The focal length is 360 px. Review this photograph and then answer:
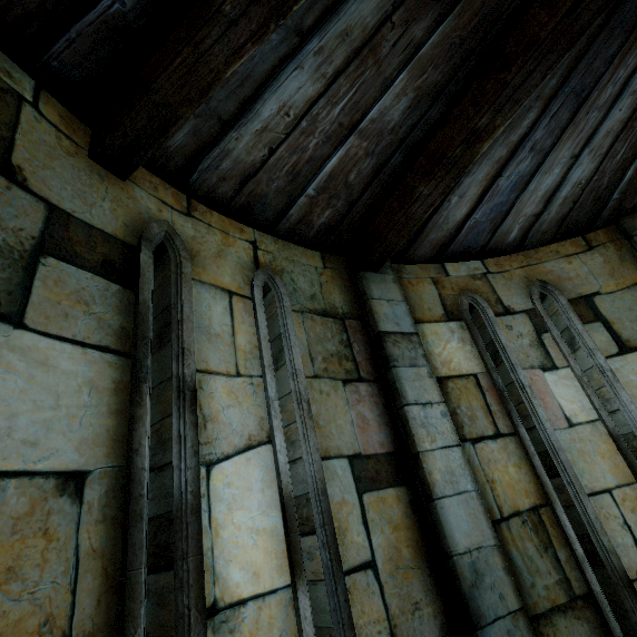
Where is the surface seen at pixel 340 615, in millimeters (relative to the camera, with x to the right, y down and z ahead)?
(121, 1678, 1961)

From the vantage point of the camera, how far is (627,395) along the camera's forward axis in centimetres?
360

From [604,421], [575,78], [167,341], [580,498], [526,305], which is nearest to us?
[167,341]

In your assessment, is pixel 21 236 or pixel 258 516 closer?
pixel 21 236

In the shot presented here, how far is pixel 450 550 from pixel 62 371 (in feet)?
8.79

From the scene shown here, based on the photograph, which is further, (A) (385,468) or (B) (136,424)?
(A) (385,468)

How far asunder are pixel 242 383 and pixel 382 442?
4.21 ft

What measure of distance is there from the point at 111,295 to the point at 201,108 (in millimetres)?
1363

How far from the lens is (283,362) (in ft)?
9.09

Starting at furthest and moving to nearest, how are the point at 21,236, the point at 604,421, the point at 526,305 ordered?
the point at 526,305
the point at 604,421
the point at 21,236

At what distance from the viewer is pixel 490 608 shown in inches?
93.8

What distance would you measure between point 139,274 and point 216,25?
52.2 inches

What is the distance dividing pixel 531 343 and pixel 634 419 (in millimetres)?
1112

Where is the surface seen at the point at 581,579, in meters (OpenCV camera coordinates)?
(2.10, 2.09, 2.83)

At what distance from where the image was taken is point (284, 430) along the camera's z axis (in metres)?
2.59

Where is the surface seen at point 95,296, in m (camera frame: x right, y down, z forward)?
(-1.14, -0.11, 1.80)

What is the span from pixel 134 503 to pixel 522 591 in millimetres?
2909

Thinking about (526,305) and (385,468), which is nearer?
(385,468)

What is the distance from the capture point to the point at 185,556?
1572 millimetres

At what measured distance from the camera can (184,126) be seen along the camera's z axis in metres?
2.41

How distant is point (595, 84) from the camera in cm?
281

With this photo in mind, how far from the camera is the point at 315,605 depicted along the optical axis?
2.05 meters

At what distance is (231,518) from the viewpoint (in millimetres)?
1843
